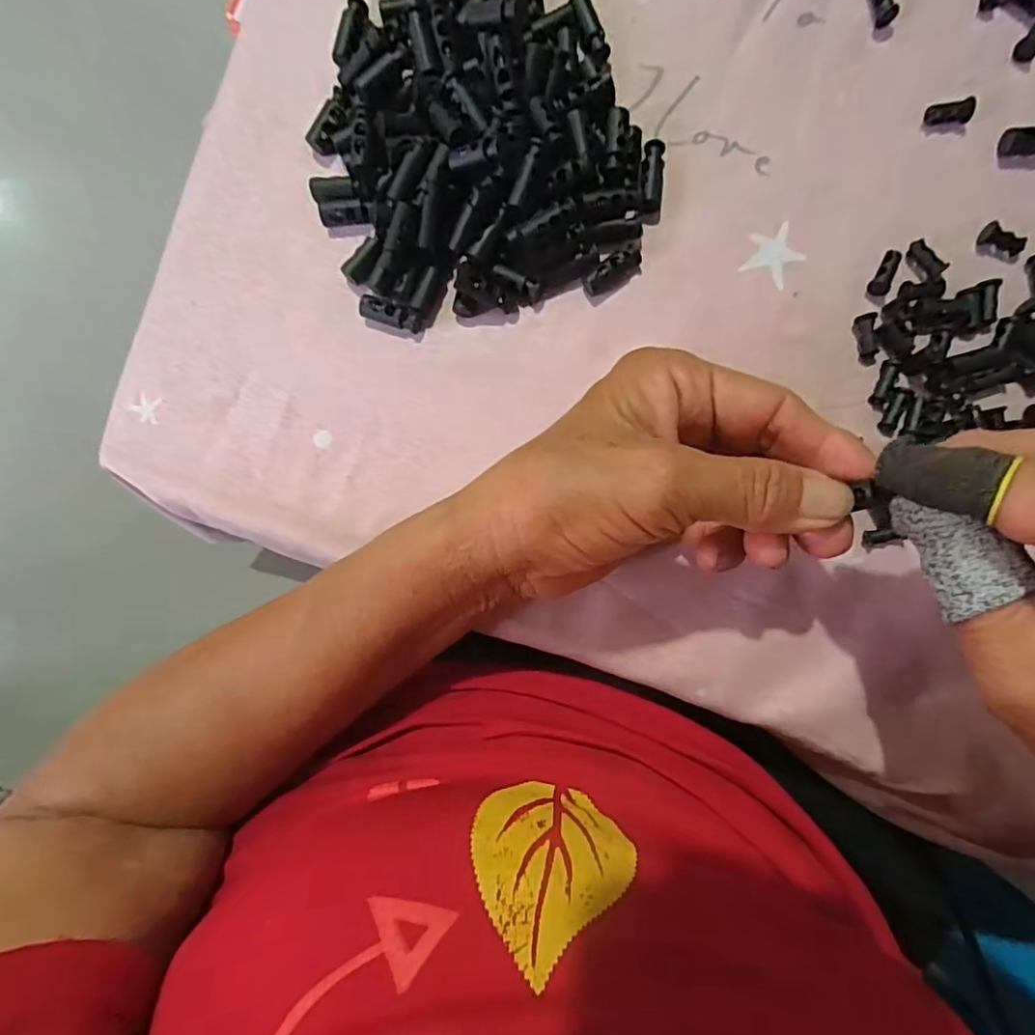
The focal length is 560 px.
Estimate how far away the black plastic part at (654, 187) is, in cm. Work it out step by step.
Edge pixels: (653, 138), (650, 225)
Actual span ~ 3.5 cm
Span in the image = sqrt((653 - 650)**2 + (225 - 138)**2) = 87 px
Depth = focal length * actual span / span in the image = 560 * 3.5 / 87 = 22.5 cm
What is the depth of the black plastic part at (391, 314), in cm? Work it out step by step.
Edge pixels: (358, 310), (425, 326)
Actual span ~ 2.8 cm
Span in the image = sqrt((425 - 358)**2 + (326 - 310)**2) = 69 px
Depth = focal length * actual span / span in the image = 560 * 2.8 / 69 = 22.7 cm
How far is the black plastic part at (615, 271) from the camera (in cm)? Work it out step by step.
Edge pixels: (583, 289), (641, 254)
Actual span ~ 2.8 cm
Span in the image = sqrt((641 - 583)**2 + (289 - 254)**2) = 68 px
Depth = focal length * actual span / span in the image = 560 * 2.8 / 68 = 23.1 cm
